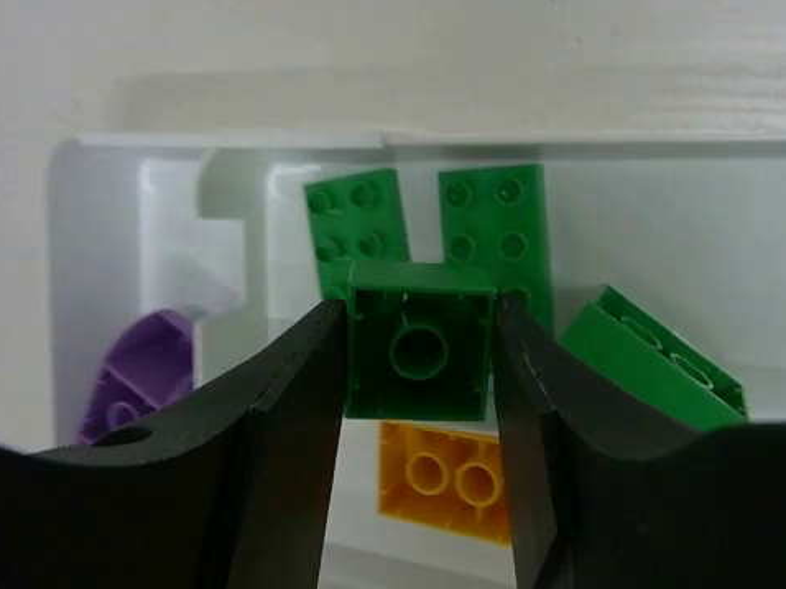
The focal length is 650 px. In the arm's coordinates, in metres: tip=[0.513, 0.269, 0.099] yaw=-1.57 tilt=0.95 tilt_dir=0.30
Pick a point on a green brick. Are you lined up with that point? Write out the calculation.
Green brick: pixel (495, 227)
Going straight down, the gripper lands at: (419, 309)
Gap right in the picture: about 0.004 m
Gap up in the picture: about 0.019 m
Picture right, in the arm's axes = (cos(yaw), sin(yaw)) = (cos(-1.57), sin(-1.57)) = (0.001, -1.000)
Picture up, in the arm's axes = (-sin(yaw), cos(yaw)) = (1.000, 0.001)
Move = gap right * picture right + gap up * picture up = 0.004 * (0.001, -1.000) + 0.019 * (1.000, 0.001) = (0.019, -0.004) m
Goal = tip + move = (0.513, 0.269) + (0.019, -0.004) = (0.532, 0.265) m
Distance to move = sqrt(0.019^2 + (-0.004)^2) = 0.019 m
Lined up (within 0.02 m)? 0.019 < 0.02, so yes
